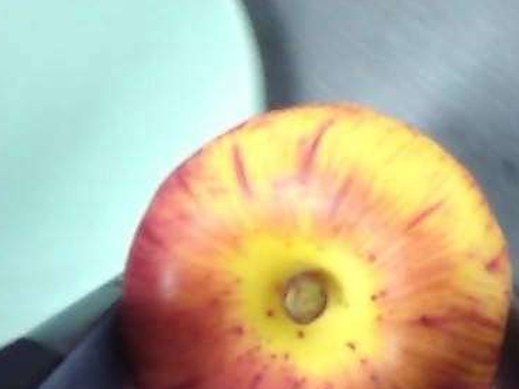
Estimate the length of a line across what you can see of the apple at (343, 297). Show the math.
Actual size ≈ 6.4 cm
Edge pixels: (123, 307), (509, 290)
Apparent size = √((509 - 123)² + (307 - 290)²) = 386 px
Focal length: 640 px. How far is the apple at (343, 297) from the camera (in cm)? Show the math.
Distance from the camera = focal length × actual size / apparent size = 640 × 6.4 / 386 = 10.6 cm
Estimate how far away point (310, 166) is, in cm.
10.4
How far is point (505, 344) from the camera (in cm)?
11.9
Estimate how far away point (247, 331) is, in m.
0.101
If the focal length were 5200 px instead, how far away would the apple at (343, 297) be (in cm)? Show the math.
Distance from the camera = focal length × actual size / apparent size = 5200 × 6.4 / 386 = 86.2 cm
